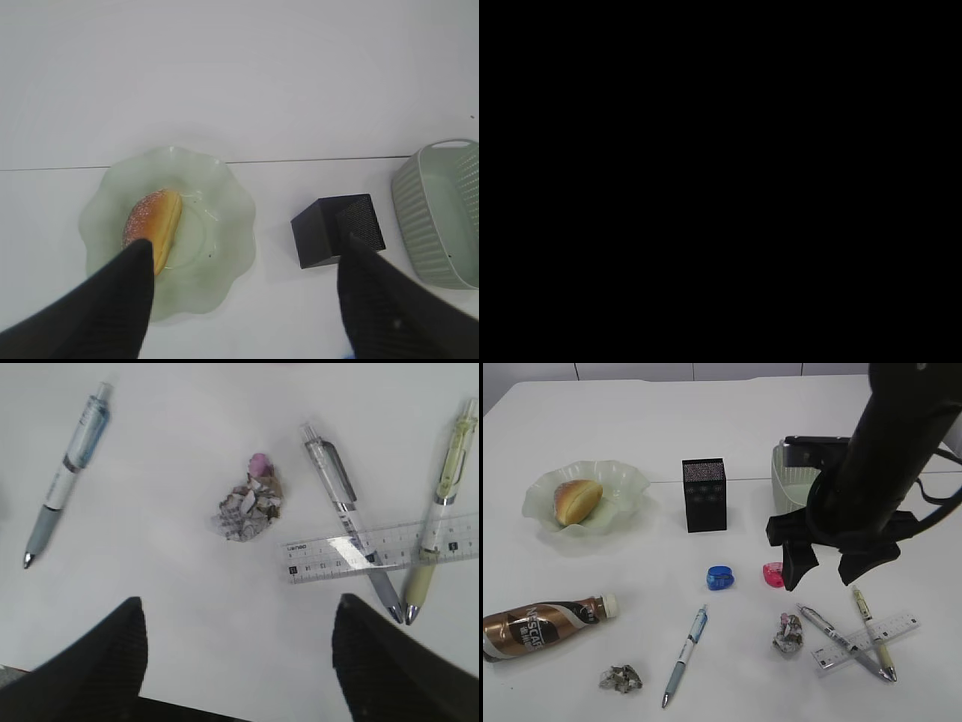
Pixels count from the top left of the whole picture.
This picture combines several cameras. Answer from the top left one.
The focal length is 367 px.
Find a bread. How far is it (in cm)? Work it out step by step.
Pixel: (152, 222)
Endpoints: (127, 220), (174, 235)
Span in pixels = sqrt((174 - 127)^2 + (235 - 220)^2) = 49 px
Actual span: about 6.2 cm
Depth = focal length * actual span / span in pixels = 367 * 6.2 / 49 = 46.4 cm
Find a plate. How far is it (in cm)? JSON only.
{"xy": [224, 262], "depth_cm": 48.6}
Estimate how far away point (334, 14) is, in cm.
74.8
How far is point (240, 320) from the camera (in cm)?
48.8
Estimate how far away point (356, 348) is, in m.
0.106
